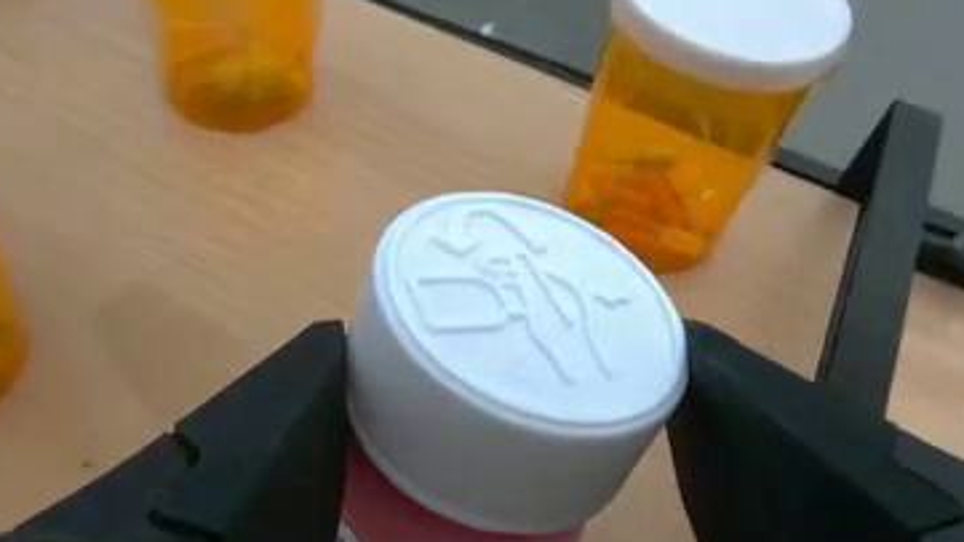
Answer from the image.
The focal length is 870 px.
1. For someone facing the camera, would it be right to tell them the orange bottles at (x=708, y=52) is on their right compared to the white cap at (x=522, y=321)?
no
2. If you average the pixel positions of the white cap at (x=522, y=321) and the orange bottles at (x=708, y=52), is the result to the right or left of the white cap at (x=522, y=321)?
right
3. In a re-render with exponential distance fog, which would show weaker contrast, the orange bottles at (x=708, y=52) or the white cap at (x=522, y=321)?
the orange bottles
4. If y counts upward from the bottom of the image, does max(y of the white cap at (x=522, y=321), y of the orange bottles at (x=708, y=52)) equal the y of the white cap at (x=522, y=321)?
no
